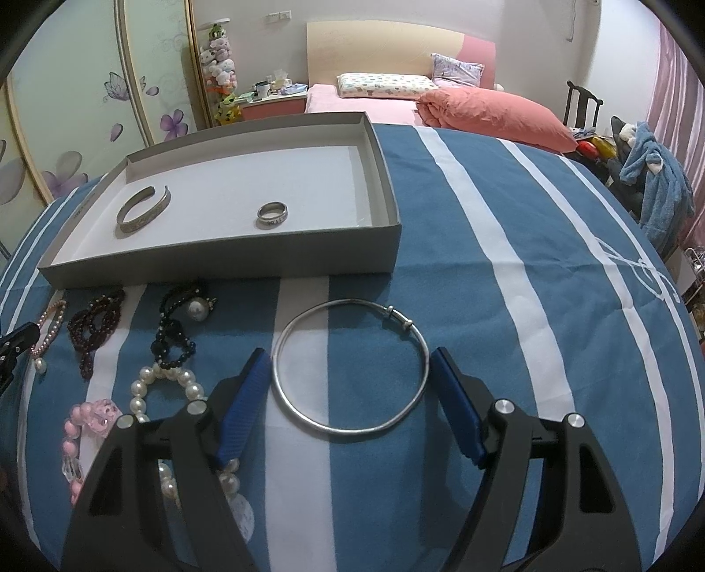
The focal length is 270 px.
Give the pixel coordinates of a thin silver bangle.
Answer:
(352, 428)

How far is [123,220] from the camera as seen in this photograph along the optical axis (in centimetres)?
19.7

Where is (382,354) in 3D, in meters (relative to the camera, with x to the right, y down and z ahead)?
(0.014, 0.032, 0.124)

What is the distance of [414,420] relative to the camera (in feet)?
0.34

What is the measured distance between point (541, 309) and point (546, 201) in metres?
0.15

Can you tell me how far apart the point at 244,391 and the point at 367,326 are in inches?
2.69

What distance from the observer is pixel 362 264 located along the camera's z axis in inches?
5.74

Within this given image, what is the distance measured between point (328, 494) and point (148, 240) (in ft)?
0.72

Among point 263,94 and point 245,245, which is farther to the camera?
point 263,94

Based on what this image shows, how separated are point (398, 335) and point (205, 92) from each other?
7.606 feet

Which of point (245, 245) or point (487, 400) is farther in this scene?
point (245, 245)

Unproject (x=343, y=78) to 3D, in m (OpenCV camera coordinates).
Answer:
(-0.056, -1.406, 1.420)

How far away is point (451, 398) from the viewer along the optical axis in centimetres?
8.9

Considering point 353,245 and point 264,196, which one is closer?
point 353,245

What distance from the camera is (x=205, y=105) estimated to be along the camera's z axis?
156.0cm

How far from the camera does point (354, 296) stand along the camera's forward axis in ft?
0.48

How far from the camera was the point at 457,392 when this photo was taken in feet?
0.28

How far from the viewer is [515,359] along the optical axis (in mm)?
119
